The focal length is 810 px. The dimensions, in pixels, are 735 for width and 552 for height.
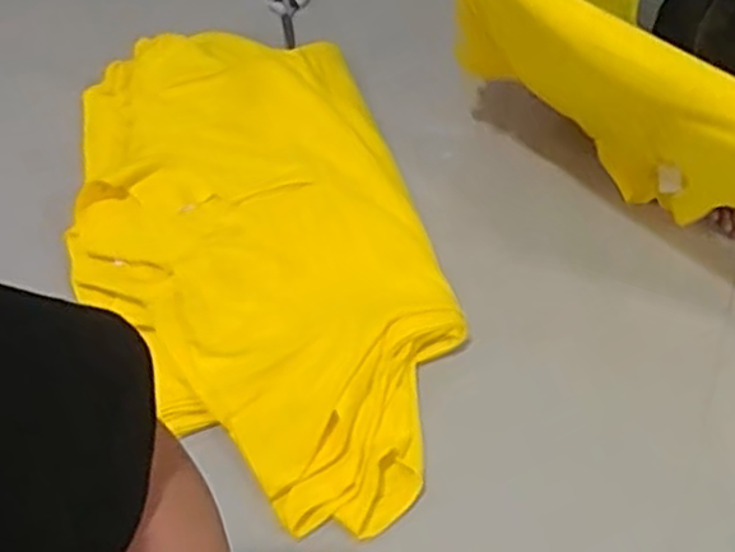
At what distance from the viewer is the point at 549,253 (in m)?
1.068

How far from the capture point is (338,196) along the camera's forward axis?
1036 mm

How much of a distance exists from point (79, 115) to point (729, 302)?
90.5cm

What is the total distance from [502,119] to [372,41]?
254 millimetres

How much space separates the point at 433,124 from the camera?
1.197 meters

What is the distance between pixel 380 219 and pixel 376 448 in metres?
0.284

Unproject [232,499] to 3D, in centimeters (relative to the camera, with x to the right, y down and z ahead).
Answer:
(-13.5, 22.6, 87.5)

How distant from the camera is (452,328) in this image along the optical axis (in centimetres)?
93.9

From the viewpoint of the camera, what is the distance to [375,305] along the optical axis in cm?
94.4

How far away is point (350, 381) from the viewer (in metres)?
0.897

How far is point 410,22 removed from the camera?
1.262 m

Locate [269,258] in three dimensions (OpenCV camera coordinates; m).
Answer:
(-0.114, -0.023, 0.987)

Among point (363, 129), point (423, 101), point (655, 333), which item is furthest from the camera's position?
point (423, 101)

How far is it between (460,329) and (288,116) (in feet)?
1.259

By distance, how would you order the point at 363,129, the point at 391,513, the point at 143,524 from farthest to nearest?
the point at 363,129 → the point at 391,513 → the point at 143,524

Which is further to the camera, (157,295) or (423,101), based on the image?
(423,101)

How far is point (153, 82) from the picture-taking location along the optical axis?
112.4cm

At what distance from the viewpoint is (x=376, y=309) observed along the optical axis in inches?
37.10

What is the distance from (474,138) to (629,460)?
1.667 ft

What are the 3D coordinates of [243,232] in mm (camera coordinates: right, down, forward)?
(-146, -54, 1002)

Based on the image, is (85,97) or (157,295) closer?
(157,295)

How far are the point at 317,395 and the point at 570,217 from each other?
434 mm

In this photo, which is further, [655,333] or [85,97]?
[85,97]
